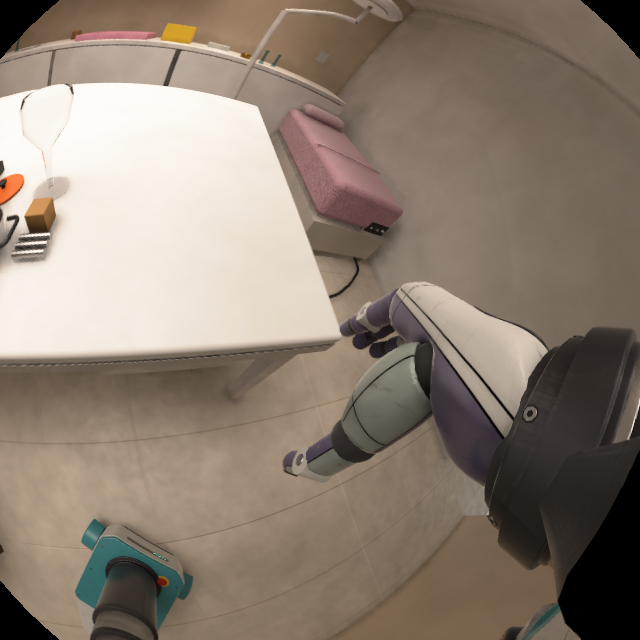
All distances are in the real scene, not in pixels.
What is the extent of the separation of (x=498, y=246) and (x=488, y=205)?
298 mm

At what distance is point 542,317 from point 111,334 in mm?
1814

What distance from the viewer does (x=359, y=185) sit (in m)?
1.431

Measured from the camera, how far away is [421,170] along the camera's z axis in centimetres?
166.8

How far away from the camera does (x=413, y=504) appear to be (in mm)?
1252

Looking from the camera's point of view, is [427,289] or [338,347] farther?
[338,347]

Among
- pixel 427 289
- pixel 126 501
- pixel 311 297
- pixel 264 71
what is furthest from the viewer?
pixel 264 71

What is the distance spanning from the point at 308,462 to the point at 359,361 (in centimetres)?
151.2

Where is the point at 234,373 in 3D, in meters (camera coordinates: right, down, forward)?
(-0.404, 0.253, 1.109)

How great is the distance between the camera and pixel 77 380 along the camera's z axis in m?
0.663

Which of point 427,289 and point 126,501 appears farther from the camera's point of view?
point 126,501

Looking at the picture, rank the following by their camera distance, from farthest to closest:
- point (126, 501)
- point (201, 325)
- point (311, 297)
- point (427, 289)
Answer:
point (126, 501) > point (311, 297) > point (201, 325) > point (427, 289)

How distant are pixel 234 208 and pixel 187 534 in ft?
3.875

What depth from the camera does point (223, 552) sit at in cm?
65.9

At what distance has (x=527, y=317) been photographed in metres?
1.146

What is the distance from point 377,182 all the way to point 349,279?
0.816 metres

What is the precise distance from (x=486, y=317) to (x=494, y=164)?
192.6 centimetres

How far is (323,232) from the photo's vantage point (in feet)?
5.305

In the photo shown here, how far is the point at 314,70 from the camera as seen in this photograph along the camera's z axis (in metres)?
1.971

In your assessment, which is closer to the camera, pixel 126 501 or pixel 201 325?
pixel 201 325

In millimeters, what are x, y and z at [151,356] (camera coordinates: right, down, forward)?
(-254, 55, 312)

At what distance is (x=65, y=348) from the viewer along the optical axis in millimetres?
219

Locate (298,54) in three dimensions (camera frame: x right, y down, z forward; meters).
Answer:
(-0.254, -3.132, 1.715)
